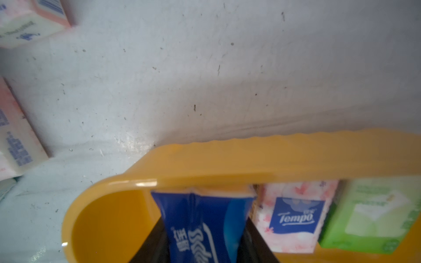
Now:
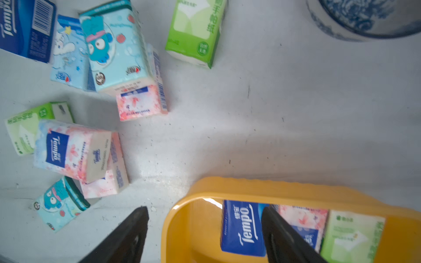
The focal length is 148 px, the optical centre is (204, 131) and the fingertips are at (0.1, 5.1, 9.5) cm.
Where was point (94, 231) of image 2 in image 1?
[28, 222]
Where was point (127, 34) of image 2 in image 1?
out of view
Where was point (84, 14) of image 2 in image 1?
out of view
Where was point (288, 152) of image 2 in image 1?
[289, 83]
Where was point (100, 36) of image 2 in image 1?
out of view
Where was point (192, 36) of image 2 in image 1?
out of view
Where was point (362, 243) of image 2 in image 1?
[399, 207]
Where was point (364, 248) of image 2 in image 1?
[400, 215]
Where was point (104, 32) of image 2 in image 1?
out of view
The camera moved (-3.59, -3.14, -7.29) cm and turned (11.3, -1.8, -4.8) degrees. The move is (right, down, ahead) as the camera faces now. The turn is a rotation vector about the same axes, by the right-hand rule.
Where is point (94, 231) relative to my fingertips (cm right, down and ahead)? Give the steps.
Same point in image 1: (28, 222)
Lens distortion: small
Without the rotation = (28, 222) rotated by (-11.3, 1.8, 4.8) degrees = (6, 246)
Parallax in x = 6 − 94 = -88 px
Pixels from centre = 6 − 204 = -198 px
Depth = (focal length × move right − pixels from centre × move ahead) / parallax = (148 × (-3.59) − (-198) × (-7.29)) / (-88) = (-531.32 − 1443.42) / (-88) = -1974.74 / (-88) = 22.4 cm
Right of the camera ≈ -16.8 cm
Down from the camera ≈ 14.2 cm
From the fingertips = (right, down, depth) − fingertips = (-16.8, 14.2, 22.4) − (0.1, 5.1, 9.5) = (-16.9, 9.1, 12.9) cm
Would the fingertips close on that exact spot? no
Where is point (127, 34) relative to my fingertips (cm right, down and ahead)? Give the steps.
Same point in image 1: out of view, so can't triangulate
Estimated depth ≈ 13.8 cm
Right of the camera ≈ -7.2 cm
Down from the camera ≈ -8.4 cm
From the fingertips = (right, down, depth) − fingertips = (-7.2, -8.4, 13.8) − (0.1, 5.1, 9.5) = (-7.3, -13.5, 4.3) cm
Would the fingertips close on that exact spot? no
